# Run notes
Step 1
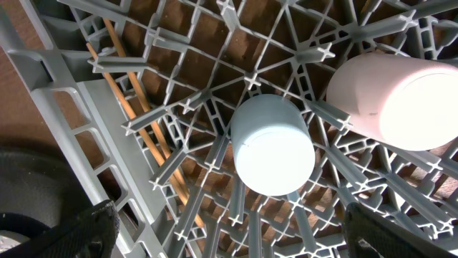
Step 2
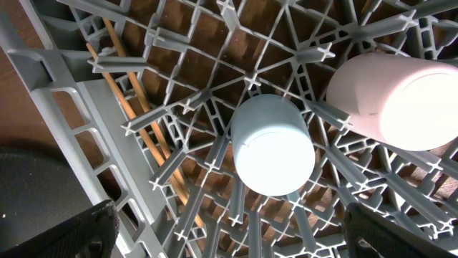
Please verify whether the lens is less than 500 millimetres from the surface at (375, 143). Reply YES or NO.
YES
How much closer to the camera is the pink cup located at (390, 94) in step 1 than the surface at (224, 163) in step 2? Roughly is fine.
137 millimetres
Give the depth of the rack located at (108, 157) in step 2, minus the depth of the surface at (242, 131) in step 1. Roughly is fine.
53 millimetres
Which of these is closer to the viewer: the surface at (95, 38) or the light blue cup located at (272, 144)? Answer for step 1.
The light blue cup located at (272, 144)
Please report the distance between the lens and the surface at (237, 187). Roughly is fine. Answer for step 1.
241 millimetres
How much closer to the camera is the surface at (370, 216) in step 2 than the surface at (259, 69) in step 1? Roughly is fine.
171 millimetres
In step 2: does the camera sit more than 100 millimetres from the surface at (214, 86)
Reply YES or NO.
YES
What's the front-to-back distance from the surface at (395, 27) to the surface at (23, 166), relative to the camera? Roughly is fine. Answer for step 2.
160 millimetres
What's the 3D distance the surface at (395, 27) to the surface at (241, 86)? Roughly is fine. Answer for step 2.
142 millimetres
